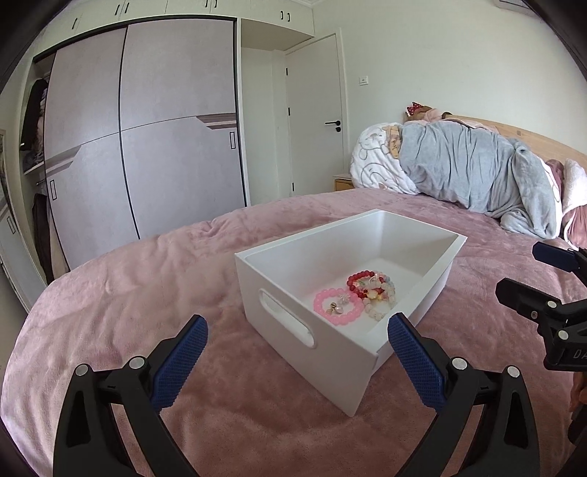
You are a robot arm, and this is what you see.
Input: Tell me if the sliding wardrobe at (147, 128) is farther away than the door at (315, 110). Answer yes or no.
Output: no
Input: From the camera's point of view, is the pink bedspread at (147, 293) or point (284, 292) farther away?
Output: the pink bedspread at (147, 293)
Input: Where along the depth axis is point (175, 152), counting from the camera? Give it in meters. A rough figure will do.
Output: approximately 1.32 m
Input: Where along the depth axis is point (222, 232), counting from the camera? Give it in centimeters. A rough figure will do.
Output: approximately 51 cm
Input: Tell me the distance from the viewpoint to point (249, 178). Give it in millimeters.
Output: approximately 2369 mm
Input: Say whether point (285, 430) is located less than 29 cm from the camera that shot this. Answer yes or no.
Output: yes
